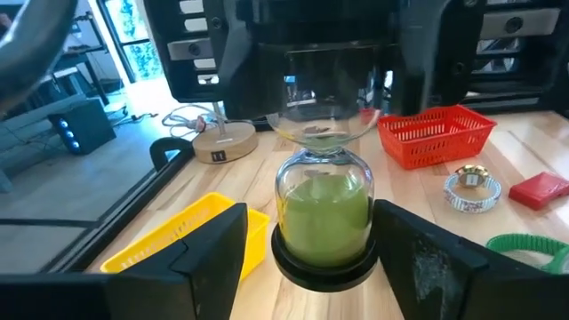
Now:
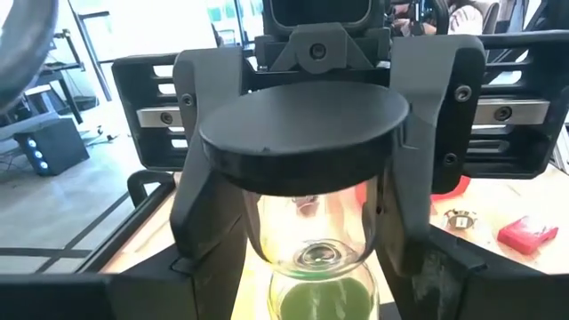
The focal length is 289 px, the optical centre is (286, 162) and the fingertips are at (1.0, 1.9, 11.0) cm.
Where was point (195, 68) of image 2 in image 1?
out of view
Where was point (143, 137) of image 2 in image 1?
[173, 70]
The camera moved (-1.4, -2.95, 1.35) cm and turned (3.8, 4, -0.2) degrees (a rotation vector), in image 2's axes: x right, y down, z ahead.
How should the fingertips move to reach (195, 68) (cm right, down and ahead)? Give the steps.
Match in image 1: out of view, so can't triangulate
Estimated depth ≈ 10.8 cm
Right of the camera = (x - centre x) * depth / focal length = (195 - 286) * 10.8 / 289 = -3.4 cm
Down from the camera = (y - centre y) * depth / focal length = (68 - 162) * 10.8 / 289 = -3.5 cm
Offset = (right, down, depth) - fingertips = (-3.4, -3.5, 10.8) - (1.0, 1.9, 11.0) = (-4.4, -5.4, -0.2) cm
Would closing now pinch that exact spot? no
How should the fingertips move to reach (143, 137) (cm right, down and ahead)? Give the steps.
Match in image 1: (173, 70)
Lens distortion: small
Without the rotation = (173, 70) rotated by (-3.8, -4, 0.2) degrees = (152, 88)
Disparity in y = 88 - 137 = -49 px
Pixels from centre = 88 - 162 = -74 px
Depth = (focal length * move down - pixels from centre * move ahead) / disparity = (289 * (-2.95) - (-74) * 1.35) / (-49) = (-852.55 - (-99.9)) / (-49) = -752.65 / (-49) = 15.4 cm
Right of the camera = (x - centre x) * depth / focal length = (143 - 286) * 15.4 / 289 = -7.6 cm
Down from the camera = (y - centre y) * depth / focal length = (137 - 162) * 15.4 / 289 = -1.3 cm
Offset = (right, down, depth) - fingertips = (-7.6, -1.3, 15.4) - (1.0, 1.9, 11.0) = (-8.6, -3.2, 4.4) cm
Would closing now pinch that exact spot? no
